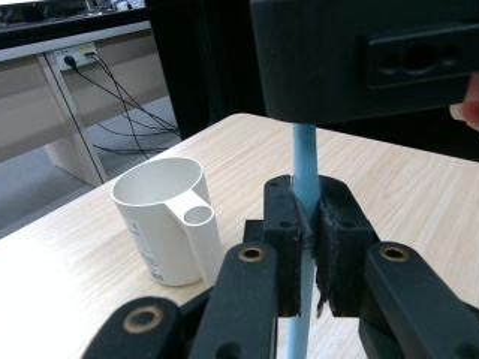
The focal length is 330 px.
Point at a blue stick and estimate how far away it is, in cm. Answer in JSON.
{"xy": [306, 189], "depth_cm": 8.8}
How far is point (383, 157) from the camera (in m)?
0.451
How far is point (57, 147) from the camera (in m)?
1.613
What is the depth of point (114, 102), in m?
1.466
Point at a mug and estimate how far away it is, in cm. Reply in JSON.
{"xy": [159, 190], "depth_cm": 30.6}
